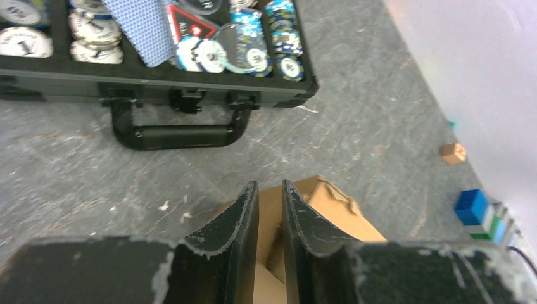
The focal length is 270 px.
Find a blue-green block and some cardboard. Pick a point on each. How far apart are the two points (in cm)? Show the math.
Blue-green block: pixel (472, 204), depth: about 51.3 cm
Cardboard: pixel (325, 197), depth: about 15.5 cm
Gap across the image: about 35.6 cm
Depth gap = 51.3 - 15.5 = 35.8 cm
Total distance = sqrt(gap across the image^2 + depth gap^2) = sqrt(35.6^2 + 35.8^2) = 50.5 cm
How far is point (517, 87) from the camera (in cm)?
52.7
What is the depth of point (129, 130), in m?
0.257
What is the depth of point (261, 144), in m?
0.356
